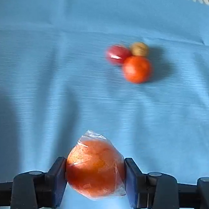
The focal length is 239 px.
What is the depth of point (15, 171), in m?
0.25
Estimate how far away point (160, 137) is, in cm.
28.4
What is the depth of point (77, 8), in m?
0.36
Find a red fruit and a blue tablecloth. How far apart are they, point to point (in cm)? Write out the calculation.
Red fruit: pixel (117, 54), depth ≈ 30.7 cm
Blue tablecloth: pixel (39, 71), depth ≈ 30.9 cm
Offset across the image ≈ 10.5 cm
Depth offset = 30.9 - 30.7 = 0.2 cm
Distance = sqrt(offset across the image^2 + depth offset^2) = sqrt(10.5^2 + 0.2^2) = 10.5 cm
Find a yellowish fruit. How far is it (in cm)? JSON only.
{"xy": [140, 49], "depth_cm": 31.2}
